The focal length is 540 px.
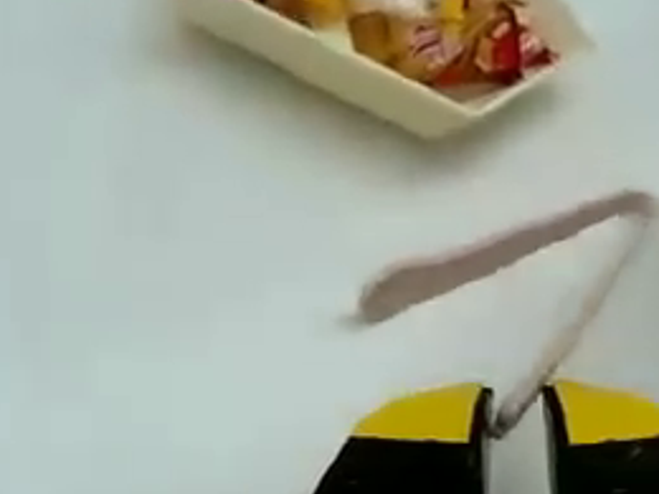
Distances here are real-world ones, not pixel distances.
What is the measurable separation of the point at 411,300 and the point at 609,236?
9.9cm

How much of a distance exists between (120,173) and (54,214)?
0.078 ft

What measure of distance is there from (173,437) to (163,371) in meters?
0.016

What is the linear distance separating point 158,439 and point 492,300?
4.28 inches

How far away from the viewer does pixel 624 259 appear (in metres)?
0.193

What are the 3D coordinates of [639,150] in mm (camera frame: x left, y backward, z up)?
(-157, -238, 46)

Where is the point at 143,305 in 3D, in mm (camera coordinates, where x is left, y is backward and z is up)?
(49, -133, -16)

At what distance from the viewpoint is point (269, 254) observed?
151 millimetres

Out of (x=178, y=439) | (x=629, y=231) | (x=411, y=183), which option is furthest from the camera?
(x=629, y=231)

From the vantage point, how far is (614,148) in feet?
0.760

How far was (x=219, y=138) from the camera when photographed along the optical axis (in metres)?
0.166

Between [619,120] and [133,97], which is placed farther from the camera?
[619,120]

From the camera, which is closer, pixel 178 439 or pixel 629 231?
pixel 178 439

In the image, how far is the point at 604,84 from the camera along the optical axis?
0.859 feet

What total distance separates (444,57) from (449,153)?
36mm

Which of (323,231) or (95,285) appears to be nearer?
(95,285)

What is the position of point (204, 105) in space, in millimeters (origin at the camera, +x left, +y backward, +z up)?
(43, -170, 43)

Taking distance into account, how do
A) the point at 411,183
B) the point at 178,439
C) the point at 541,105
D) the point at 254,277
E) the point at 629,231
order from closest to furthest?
the point at 178,439
the point at 254,277
the point at 411,183
the point at 629,231
the point at 541,105

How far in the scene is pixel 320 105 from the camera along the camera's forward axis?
186 mm

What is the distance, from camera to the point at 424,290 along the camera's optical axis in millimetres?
160

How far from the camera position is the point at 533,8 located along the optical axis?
24.1cm

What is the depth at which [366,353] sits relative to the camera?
144 millimetres

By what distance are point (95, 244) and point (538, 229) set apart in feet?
0.491
